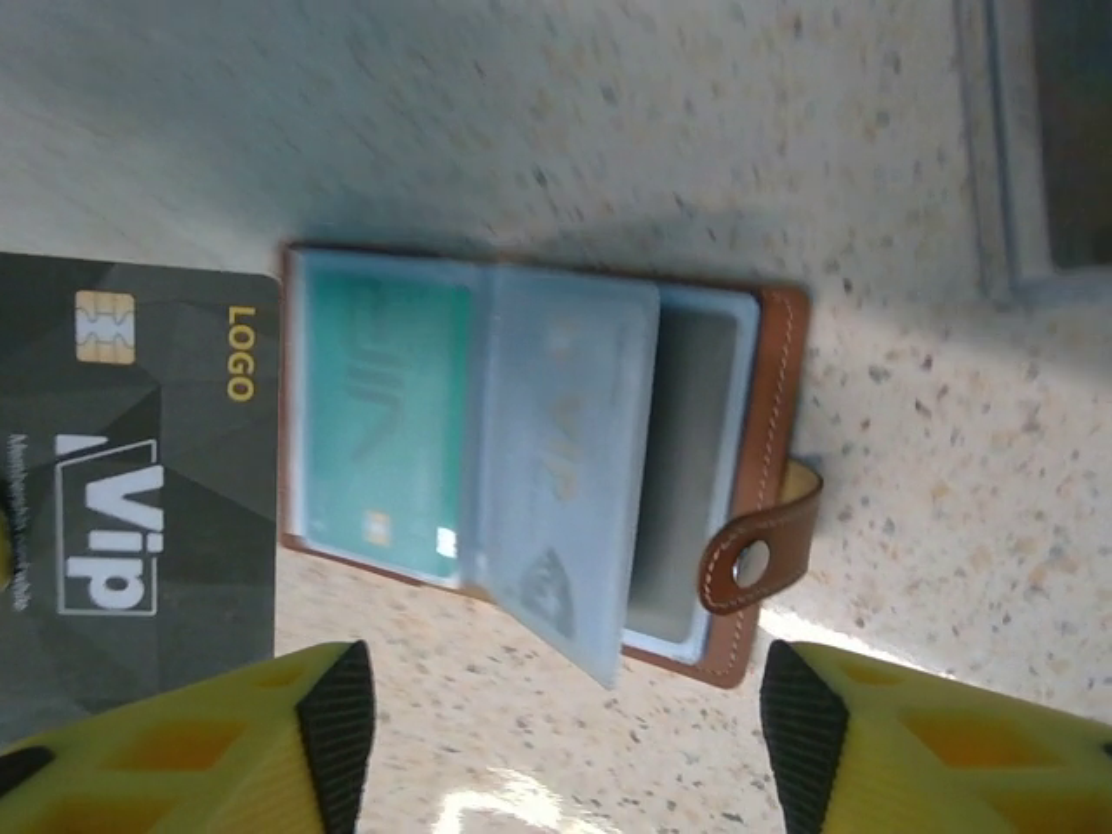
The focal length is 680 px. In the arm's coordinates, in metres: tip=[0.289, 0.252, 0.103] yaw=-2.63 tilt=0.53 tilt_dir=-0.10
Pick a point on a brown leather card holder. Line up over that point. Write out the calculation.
Brown leather card holder: at (781, 372)
Where the gripper would land: (713, 513)
Error right in the picture: about 0.015 m
Error up in the picture: about 0.034 m
Picture right, in the arm's axes = (cos(yaw), sin(yaw)) = (cos(-2.63), sin(-2.63)) = (-0.872, -0.490)
Picture up, in the arm's axes = (-sin(yaw), cos(yaw)) = (0.490, -0.872)
Move = error right * picture right + error up * picture up = 0.015 * (-0.872, -0.490) + 0.034 * (0.490, -0.872) = (0.004, -0.037) m
Target = tip + move = (0.289, 0.252) + (0.004, -0.037) = (0.293, 0.215) m
Distance to move = sqrt(0.004^2 + (-0.037)^2) = 0.037 m
Lined up before moving (within 0.02 m)? 0.037 >= 0.02, so no
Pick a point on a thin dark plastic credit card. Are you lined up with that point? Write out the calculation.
Thin dark plastic credit card: at (141, 504)
Where the gripper would land: (713, 513)
Error right in the picture: about -0.072 m
Error up in the picture: about 0.020 m
Picture right, in the arm's axes = (cos(yaw), sin(yaw)) = (cos(-2.63), sin(-2.63)) = (-0.872, -0.490)
Picture up, in the arm's axes = (-sin(yaw), cos(yaw)) = (0.490, -0.872)
Move = error right * picture right + error up * picture up = -0.072 * (-0.872, -0.490) + 0.020 * (0.490, -0.872) = (0.073, 0.018) m
Target = tip + move = (0.289, 0.252) + (0.073, 0.018) = (0.362, 0.270) m
Distance to move = sqrt(0.073^2 + 0.018^2) = 0.075 m
Lined up (within 0.02 m)? 0.075 >= 0.02, so no
